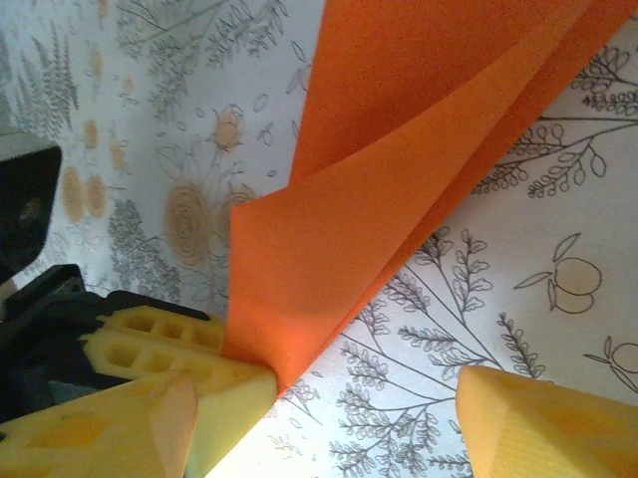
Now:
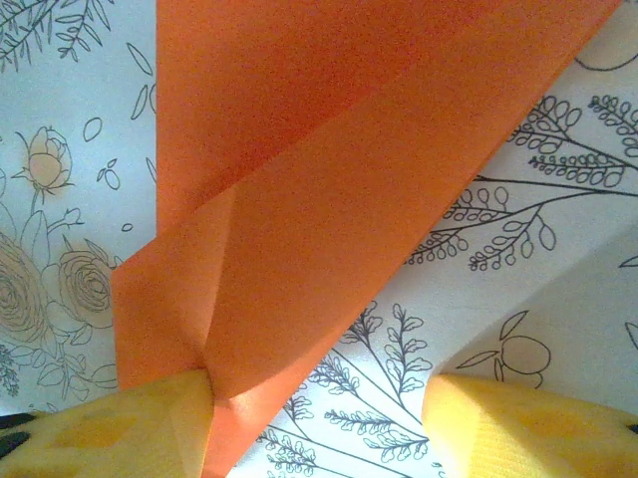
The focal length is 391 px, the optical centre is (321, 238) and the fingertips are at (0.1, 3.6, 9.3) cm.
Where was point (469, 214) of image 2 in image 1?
[529, 149]
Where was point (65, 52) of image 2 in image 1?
[252, 52]
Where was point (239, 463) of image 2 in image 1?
[324, 374]
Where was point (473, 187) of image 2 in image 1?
[533, 126]
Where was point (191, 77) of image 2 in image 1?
[336, 66]
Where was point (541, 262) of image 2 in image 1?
[592, 188]
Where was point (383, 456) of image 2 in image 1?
[444, 373]
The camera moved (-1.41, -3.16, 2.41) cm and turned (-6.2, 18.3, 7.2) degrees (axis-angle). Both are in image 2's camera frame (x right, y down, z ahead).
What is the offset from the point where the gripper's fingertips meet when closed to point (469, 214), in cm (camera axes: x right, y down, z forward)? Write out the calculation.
In image 1: (529, 149)
Lens distortion: small
Corrected for the turn = (529, 149) rotated by (6.2, -18.3, -7.2) degrees = (378, 98)
Shift in y = 98 − 214 = -116 px
Pixels from centre = 98 − 238 = -140 px
Depth = (focal length × move down − pixels from centre × move ahead) / shift = (391 × (-3.16) − (-140) × 2.41) / (-116) = (-1235.56 − (-337.4)) / (-116) = -898.16 / (-116) = 7.7 cm
Right of the camera = (x − centre x) × depth / focal length = (469 − 321) × 7.7 / 391 = 2.9 cm
Down from the camera = (y − centre y) × depth / focal length = (214 − 238) × 7.7 / 391 = -0.5 cm
From the fingertips = (right, down, depth) − fingertips = (2.9, -0.5, 7.7) − (0.1, 3.6, 9.3) = (2.8, -4.1, -1.6) cm
Between the fingers? no
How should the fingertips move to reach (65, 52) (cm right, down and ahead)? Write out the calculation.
In image 1: (252, 52)
Lens distortion: small
Corrected for the turn = (252, 52) rotated by (6.2, -18.3, -7.2) degrees = (69, -12)
Shift in y = -12 − 52 = -64 px
Pixels from centre = -12 − 238 = -250 px
Depth = (focal length × move down − pixels from centre × move ahead) / shift = (391 × (-3.16) − (-250) × 2.41) / (-64) = (-1235.56 − (-602.5)) / (-64) = -633.06 / (-64) = 9.9 cm
Right of the camera ≈ -6.7 cm
Down from the camera ≈ -4.8 cm
From the fingertips = (right, down, depth) − fingertips = (-6.7, -4.8, 9.9) − (0.1, 3.6, 9.3) = (-6.8, -8.4, 0.6) cm
Between the fingers? no
